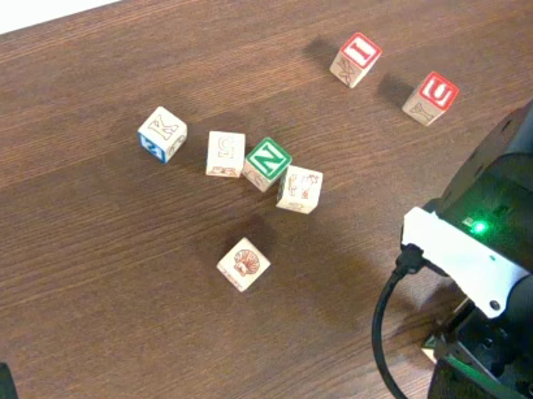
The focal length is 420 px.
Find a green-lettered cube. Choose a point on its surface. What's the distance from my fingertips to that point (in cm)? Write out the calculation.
Where the fingertips would meet: at (222, 383), depth ≈ 9.5 cm
Green-lettered cube: at (269, 160), depth ≈ 35.8 cm
Ahead = object depth - fingertip depth = 35.8 - 9.5 = 26.3 cm
Right of the fingertips ≈ 3.8 cm
Down from the fingertips ≈ -9.6 cm
Straight-line distance = √(ahead² + right² + down²) = √(26.3² + 3.8² + (-9.6)²) = 28.3 cm
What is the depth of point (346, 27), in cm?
43.3
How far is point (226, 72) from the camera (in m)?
0.408
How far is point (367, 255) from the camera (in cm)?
37.9
